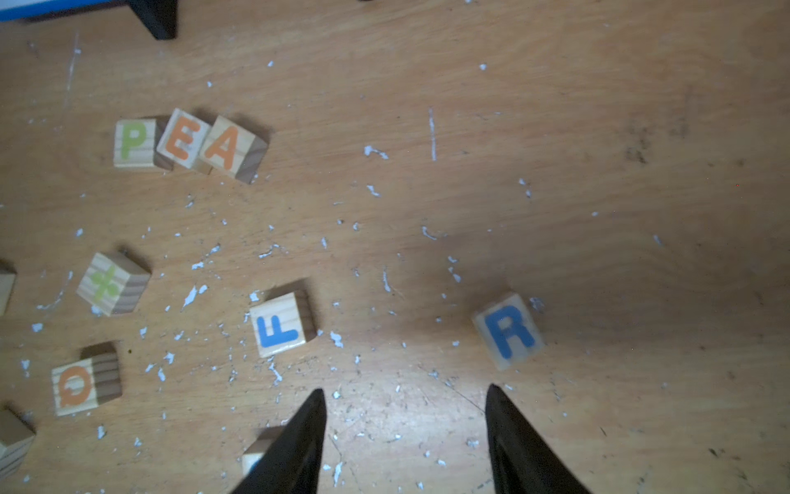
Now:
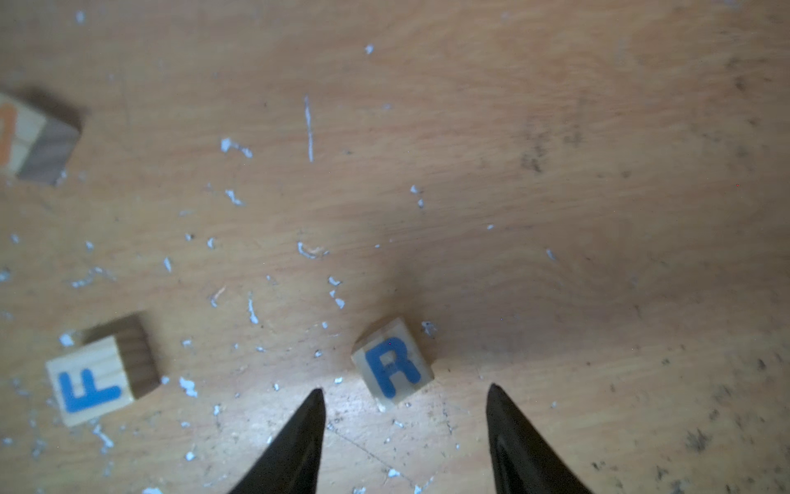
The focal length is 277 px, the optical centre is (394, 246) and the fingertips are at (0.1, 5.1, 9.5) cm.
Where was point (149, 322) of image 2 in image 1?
[310, 286]
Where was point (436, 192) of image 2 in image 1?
[542, 184]
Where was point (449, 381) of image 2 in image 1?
[555, 353]
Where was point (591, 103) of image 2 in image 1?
[698, 96]
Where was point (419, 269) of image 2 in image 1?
[527, 251]
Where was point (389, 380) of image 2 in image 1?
[506, 342]
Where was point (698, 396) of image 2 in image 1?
out of view
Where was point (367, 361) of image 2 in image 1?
[487, 325]
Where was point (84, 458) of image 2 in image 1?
[262, 387]
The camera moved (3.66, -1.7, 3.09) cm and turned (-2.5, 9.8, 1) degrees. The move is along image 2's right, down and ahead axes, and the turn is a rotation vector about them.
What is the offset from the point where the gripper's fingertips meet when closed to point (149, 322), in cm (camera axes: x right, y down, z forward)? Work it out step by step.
Match in image 1: (310, 286)
Lens distortion: small
Without the rotation = (310, 286) rotated by (2.5, -9.8, -1) degrees = (256, 278)
Parallax in x = 256 - 149 = 107 px
Pixels from centre = 256 - 394 = -138 px
Depth = (focal length * move right - pixels from centre * move ahead) / parallax = (277 * 3.66 - (-138) * 3.09) / 107 = (1013.82 - (-426.42)) / 107 = 1440.24 / 107 = 13.5 cm
Right of the camera: about -12.0 cm
Down from the camera: about 3.5 cm
Offset = (right, down, depth) - fingertips = (-12.0, 3.5, 13.5) - (0.1, 5.1, 9.5) = (-12.1, -1.6, 4.0) cm
Would closing now pinch that exact spot? no
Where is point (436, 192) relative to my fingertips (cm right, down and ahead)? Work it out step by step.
Match in image 1: (542, 184)
Lens distortion: small
Without the rotation = (542, 184) rotated by (2.5, -9.8, -1) degrees = (486, 174)
Parallax in x = 486 - 436 = 50 px
Pixels from centre = 486 - 394 = 92 px
Depth = (focal length * move right - pixels from centre * move ahead) / parallax = (277 * 3.66 - 92 * 3.09) / 50 = (1013.82 - 284.28) / 50 = 729.54 / 50 = 14.6 cm
Right of the camera: about 2.2 cm
Down from the camera: about -2.6 cm
Offset = (right, down, depth) - fingertips = (2.2, -2.6, 14.6) - (0.1, 5.1, 9.5) = (2.1, -7.7, 5.1) cm
Would closing now pinch that exact spot? no
